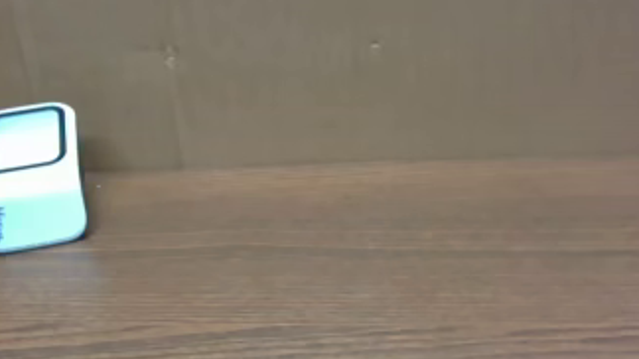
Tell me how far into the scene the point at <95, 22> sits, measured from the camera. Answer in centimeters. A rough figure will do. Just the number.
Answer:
59
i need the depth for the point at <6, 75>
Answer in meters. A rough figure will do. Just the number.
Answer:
0.61
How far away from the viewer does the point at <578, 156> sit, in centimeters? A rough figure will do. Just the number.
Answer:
63
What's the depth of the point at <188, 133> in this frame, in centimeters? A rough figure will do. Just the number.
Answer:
63
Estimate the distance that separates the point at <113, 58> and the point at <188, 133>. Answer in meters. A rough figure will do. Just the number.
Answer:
0.10
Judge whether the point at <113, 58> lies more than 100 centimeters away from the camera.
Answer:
Nope
